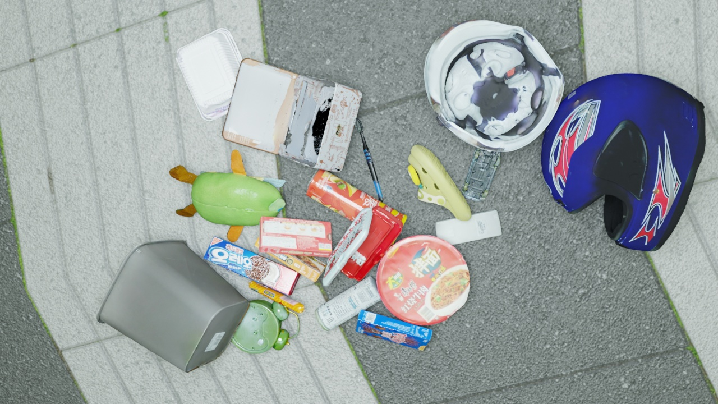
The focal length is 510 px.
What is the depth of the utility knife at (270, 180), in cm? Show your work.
Opposite edges: (202, 172), (285, 182)
Real span across the line of sight ≈ 18.6 cm
Span in the image = √((285 - 202)² + (182 - 172)²) = 84 px
Depth = focal length × real span / span in the image = 510 × 18.6 / 84 = 112.9 cm
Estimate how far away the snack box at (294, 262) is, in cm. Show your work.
Opposite edges: (259, 237), (321, 274)
Real span across the line of sight ≈ 15.7 cm
Span in the image = √((321 - 259)² + (274 - 237)²) = 72 px
Depth = focal length × real span / span in the image = 510 × 15.7 / 72 = 111.2 cm
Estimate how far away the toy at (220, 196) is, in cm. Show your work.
Opposite edges: (178, 180), (284, 180)
Real span across the line of sight ≈ 22.8 cm
Span in the image = 284 - 178 = 106 px
Depth = focal length × real span / span in the image = 510 × 22.8 / 106 = 109.7 cm
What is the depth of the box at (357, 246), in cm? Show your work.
Opposite edges: (385, 208), (326, 286)
Real span across the line of sight ≈ 19.7 cm
Span in the image = √((385 - 326)² + (286 - 208)²) = 98 px
Depth = focal length × real span / span in the image = 510 × 19.7 / 98 = 102.5 cm
